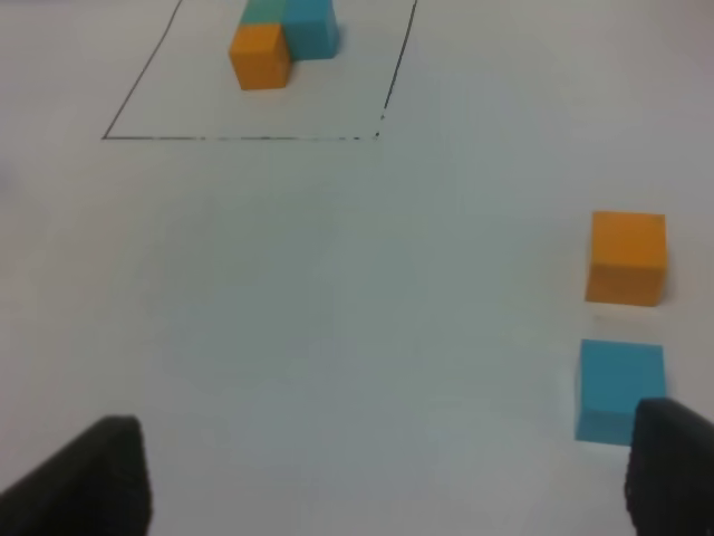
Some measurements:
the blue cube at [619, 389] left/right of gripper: right
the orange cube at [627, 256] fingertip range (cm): 28.8
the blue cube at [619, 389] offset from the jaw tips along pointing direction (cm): 17.9
